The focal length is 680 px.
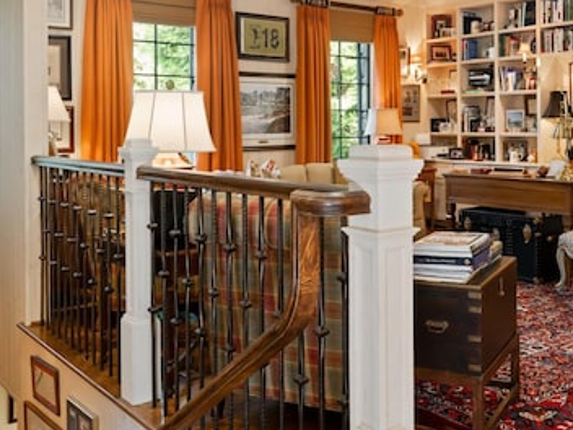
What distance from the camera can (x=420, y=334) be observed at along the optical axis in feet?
8.72

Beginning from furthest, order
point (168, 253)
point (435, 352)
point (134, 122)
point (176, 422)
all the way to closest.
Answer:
point (134, 122) > point (168, 253) > point (435, 352) > point (176, 422)

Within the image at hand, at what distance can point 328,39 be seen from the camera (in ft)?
24.2

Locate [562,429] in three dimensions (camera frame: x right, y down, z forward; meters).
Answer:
(1.12, 0.87, 2.74)

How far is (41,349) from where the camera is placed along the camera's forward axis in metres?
4.04

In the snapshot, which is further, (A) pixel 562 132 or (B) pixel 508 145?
(B) pixel 508 145

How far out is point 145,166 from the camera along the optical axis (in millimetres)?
2944

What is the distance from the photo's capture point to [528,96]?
744 centimetres

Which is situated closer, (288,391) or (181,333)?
(288,391)

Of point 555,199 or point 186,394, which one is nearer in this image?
point 186,394

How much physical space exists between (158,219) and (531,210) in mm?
3296

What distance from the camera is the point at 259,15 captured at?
23.0 ft

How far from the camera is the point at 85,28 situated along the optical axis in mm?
5928

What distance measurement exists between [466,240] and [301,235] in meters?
1.21

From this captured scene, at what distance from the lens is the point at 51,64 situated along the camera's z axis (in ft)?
19.2

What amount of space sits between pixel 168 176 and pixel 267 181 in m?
0.73

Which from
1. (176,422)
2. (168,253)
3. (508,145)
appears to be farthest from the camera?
(508,145)

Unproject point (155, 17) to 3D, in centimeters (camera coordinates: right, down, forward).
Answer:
(-122, -185, 640)

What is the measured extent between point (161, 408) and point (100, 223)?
950 mm

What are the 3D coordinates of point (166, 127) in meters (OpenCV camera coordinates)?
(-0.73, -0.54, 4.27)

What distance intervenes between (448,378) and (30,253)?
2.69m

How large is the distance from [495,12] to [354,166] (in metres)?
6.49

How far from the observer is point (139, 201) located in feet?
9.77
